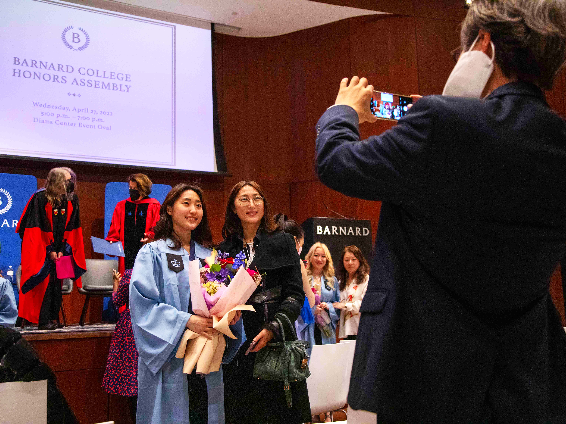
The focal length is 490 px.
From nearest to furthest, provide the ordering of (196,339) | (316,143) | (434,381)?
(434,381) < (316,143) < (196,339)

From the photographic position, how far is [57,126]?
6.56 m

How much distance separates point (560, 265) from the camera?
25.8 ft

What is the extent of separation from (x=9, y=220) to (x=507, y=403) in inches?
260

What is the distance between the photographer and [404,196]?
2.90 ft

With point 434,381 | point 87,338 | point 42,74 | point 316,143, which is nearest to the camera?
point 434,381

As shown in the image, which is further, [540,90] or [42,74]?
[42,74]

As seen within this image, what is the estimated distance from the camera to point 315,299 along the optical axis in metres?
4.97

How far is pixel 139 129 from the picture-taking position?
709cm

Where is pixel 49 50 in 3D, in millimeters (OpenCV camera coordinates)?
(-3122, -2155, 6628)

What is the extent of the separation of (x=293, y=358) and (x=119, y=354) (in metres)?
1.78

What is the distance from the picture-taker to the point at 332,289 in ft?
17.7

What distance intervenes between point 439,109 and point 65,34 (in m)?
7.14

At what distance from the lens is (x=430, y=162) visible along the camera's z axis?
0.84 metres

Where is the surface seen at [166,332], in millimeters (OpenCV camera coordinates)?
(-540, 562, 2290)

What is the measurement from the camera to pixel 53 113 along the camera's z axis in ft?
21.5

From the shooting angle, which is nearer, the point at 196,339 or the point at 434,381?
the point at 434,381

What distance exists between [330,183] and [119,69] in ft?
22.6

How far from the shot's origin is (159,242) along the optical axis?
8.48ft

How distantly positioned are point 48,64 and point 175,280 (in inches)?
211

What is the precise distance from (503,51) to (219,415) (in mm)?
2115

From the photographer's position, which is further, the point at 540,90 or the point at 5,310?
the point at 5,310

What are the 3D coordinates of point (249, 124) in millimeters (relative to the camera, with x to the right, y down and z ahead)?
(-595, -1549, 8630)
